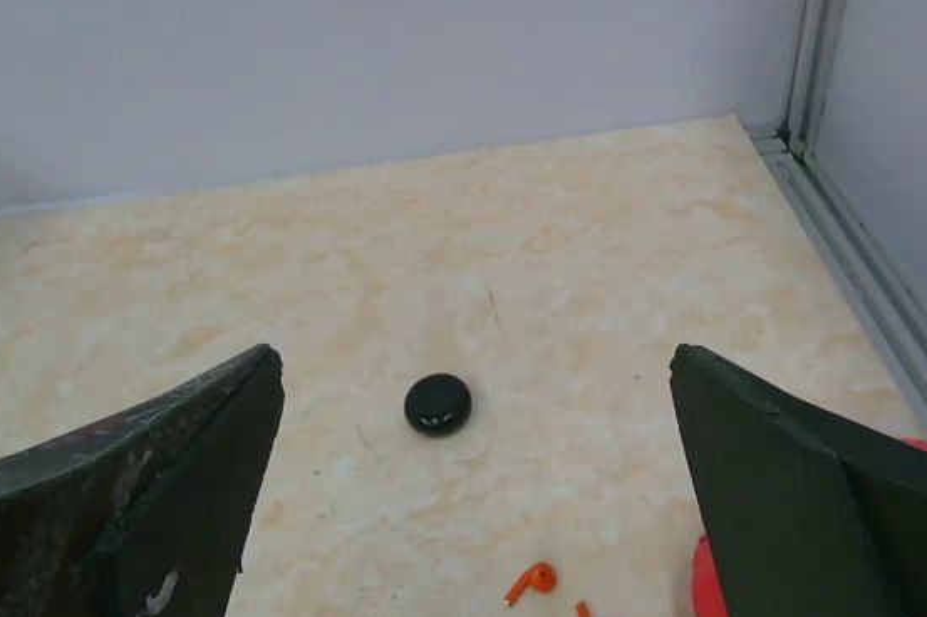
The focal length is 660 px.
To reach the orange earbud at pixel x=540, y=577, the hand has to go right.
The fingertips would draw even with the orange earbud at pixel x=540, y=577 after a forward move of 25 millimeters.
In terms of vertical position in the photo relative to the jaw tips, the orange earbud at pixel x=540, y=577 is further down.
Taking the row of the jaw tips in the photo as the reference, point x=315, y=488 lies below it.
